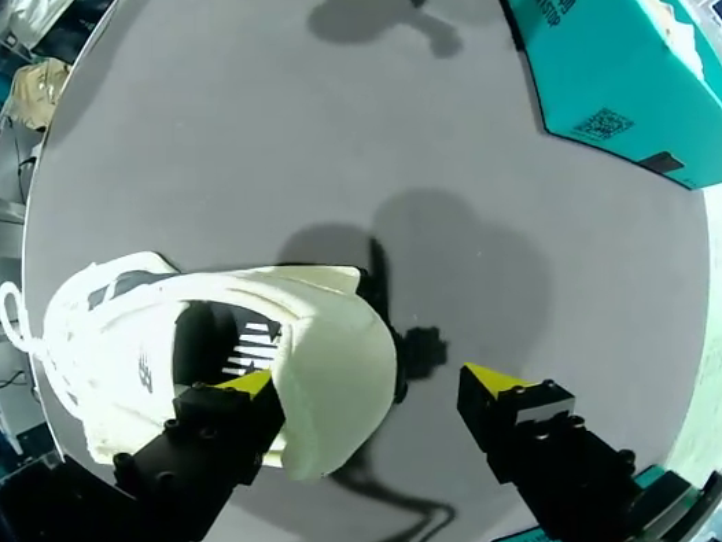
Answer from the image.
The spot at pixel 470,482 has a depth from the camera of 179mm.
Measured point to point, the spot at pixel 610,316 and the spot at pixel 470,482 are 183mm apart.
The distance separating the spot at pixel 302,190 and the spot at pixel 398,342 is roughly 116mm.
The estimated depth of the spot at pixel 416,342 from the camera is 181mm.
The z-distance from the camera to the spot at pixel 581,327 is 179mm.
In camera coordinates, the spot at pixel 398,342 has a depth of 180mm.
